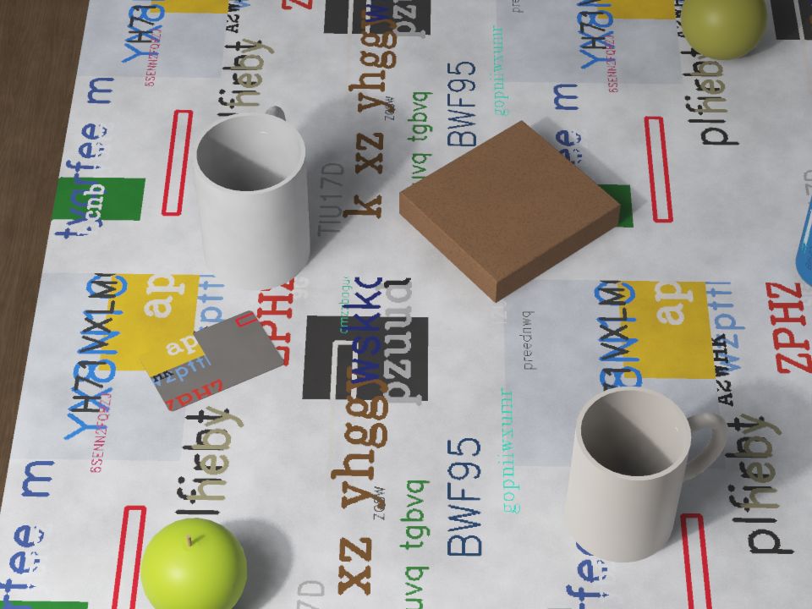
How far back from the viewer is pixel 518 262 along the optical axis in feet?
4.361

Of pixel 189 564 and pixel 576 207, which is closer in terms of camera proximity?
pixel 189 564

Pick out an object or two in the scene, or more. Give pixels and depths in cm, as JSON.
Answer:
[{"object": "mug", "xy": [256, 221], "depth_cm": 128.7}]

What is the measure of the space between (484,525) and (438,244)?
0.233 meters

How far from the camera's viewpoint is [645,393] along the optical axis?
117.5 cm

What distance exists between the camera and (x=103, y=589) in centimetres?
119.1

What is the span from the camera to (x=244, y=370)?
51.10 inches

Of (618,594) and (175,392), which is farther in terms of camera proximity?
(175,392)

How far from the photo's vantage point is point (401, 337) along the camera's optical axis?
1.318 meters

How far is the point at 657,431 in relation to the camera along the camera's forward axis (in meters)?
1.196

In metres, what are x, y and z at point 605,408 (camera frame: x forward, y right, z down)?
(1.184, 0.124, 0.064)

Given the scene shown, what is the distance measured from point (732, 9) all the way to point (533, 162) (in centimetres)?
20.4

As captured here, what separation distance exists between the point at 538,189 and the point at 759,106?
0.207 m

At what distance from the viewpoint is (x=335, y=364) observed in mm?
1303

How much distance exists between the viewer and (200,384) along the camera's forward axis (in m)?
1.290

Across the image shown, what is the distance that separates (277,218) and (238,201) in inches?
1.34

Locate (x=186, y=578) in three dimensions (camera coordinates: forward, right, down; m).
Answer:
(1.133, -0.130, 0.163)

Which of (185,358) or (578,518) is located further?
(185,358)
